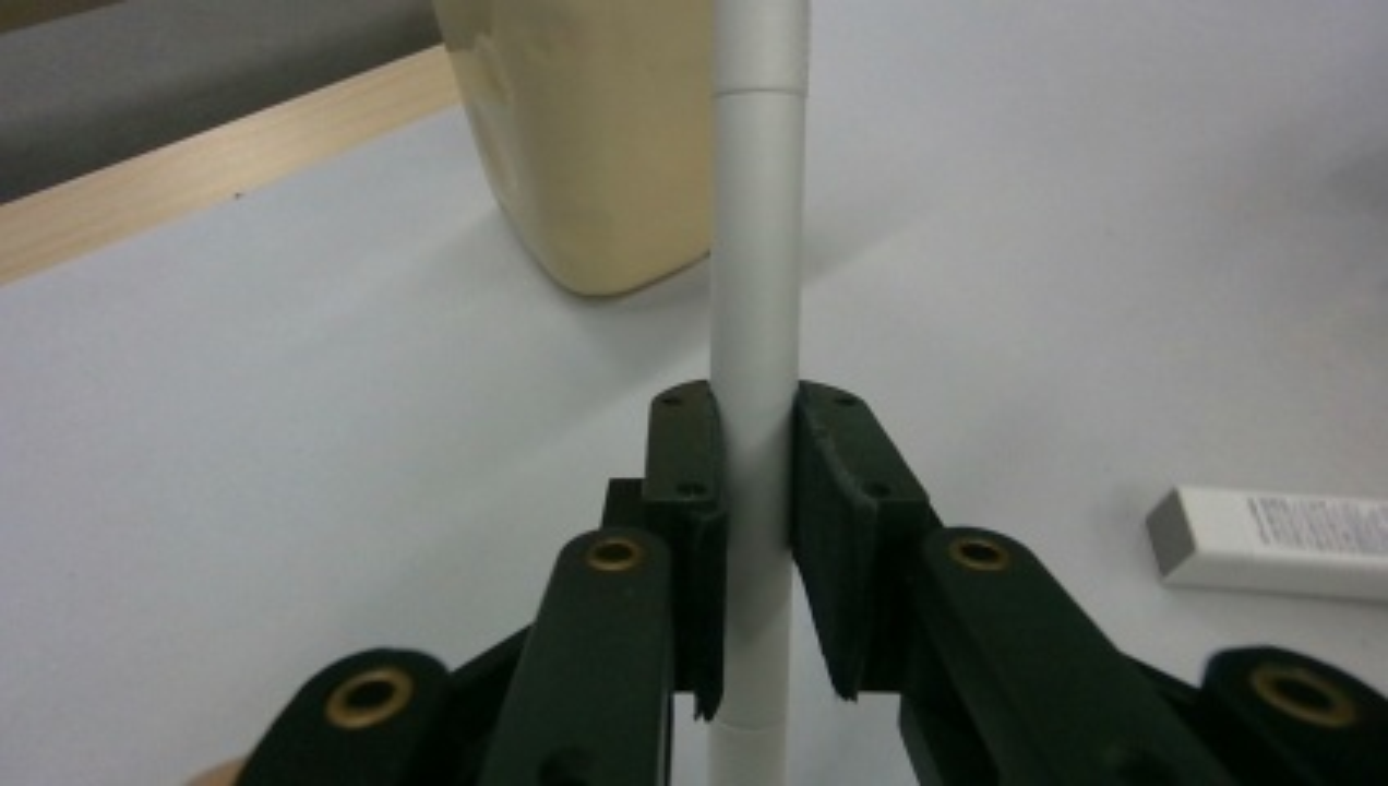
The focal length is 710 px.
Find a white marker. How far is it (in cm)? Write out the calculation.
Location: (757, 643)
Opposite edges: (713, 392), (792, 393)
Apparent size = sqrt((792 - 713)^2 + (393 - 392)^2) = 79 px
Actual size: about 1.1 cm
Distance from the camera = focal length * actual size / apparent size = 710 * 1.1 / 79 = 9.9 cm
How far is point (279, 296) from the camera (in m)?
0.250
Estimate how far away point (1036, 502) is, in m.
0.196
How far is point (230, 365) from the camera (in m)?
0.231
